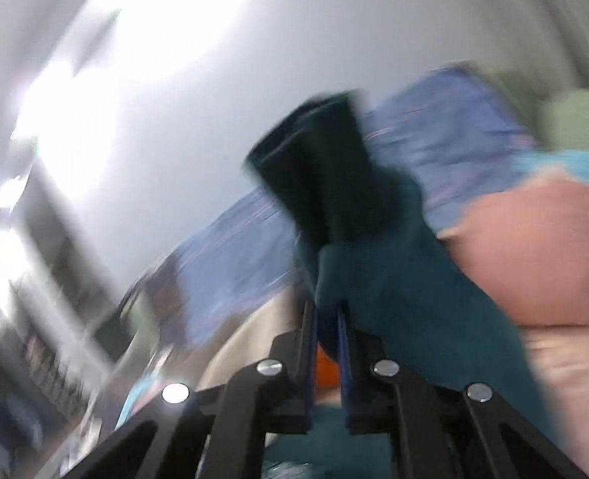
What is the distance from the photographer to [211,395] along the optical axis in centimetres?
7.6

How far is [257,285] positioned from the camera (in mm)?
1160

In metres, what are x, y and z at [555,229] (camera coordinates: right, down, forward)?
(0.291, -0.010, 0.243)

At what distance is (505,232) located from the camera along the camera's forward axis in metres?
0.31

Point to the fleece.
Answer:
(404, 283)

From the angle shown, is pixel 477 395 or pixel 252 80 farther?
pixel 252 80

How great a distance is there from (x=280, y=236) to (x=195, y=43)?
1043 millimetres

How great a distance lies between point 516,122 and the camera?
719mm

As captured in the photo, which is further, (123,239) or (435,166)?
(123,239)

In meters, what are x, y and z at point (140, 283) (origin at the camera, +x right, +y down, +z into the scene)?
(-0.882, 0.249, 1.541)

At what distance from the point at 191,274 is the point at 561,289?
1.35 meters

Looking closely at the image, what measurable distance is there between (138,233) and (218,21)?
1236 mm

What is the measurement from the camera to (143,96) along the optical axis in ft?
4.43

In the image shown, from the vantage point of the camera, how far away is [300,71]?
3.682 feet

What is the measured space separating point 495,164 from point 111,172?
1918 millimetres

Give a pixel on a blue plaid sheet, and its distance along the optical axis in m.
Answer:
[443, 125], 0.851 m

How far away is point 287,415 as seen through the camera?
2.76 inches

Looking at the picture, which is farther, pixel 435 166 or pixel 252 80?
pixel 252 80

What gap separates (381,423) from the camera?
67 mm

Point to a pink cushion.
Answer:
(532, 249)
